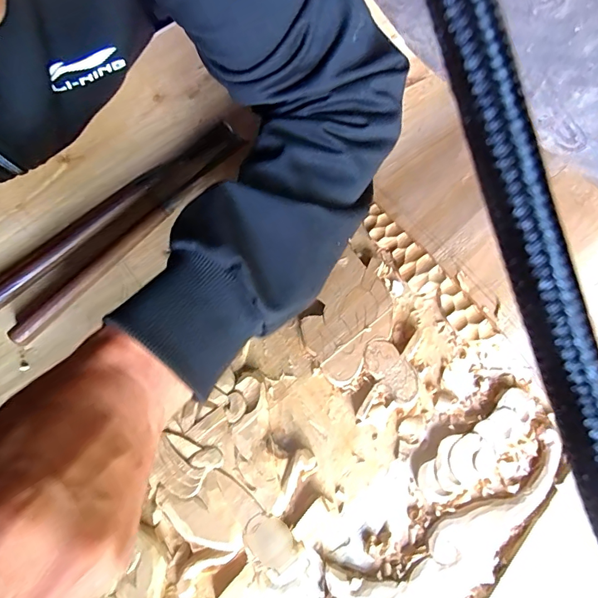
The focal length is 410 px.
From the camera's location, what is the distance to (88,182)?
387 millimetres

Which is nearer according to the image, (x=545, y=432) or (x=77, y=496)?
(x=77, y=496)

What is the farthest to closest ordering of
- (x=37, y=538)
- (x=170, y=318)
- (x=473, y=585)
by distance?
(x=473, y=585), (x=170, y=318), (x=37, y=538)

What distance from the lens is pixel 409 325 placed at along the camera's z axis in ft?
1.022

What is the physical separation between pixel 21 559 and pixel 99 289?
26.0 cm

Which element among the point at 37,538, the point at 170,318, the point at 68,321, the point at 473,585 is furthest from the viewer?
the point at 68,321

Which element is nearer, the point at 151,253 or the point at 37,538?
the point at 37,538

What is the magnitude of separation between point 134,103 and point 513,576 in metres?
0.485

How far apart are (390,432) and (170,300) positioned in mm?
170

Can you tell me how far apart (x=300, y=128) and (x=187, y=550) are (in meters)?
0.279

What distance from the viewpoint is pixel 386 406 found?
28.5cm

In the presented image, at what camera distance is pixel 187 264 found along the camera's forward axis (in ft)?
0.749

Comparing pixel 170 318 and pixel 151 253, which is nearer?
pixel 170 318

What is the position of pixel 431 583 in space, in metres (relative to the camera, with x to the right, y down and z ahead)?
(0.080, 0.170, 0.250)

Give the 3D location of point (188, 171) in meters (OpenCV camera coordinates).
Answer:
(-0.104, -0.121, 0.393)

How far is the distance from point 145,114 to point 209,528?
1.179 feet

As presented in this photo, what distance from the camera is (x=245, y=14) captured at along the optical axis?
0.221m

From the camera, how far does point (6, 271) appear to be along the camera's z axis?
0.374m

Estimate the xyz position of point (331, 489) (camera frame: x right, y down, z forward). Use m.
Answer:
(0.022, 0.125, 0.275)

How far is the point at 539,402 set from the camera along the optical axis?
27.7 centimetres

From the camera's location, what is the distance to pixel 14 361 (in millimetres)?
357

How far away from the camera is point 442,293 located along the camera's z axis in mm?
307

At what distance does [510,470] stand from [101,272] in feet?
1.166
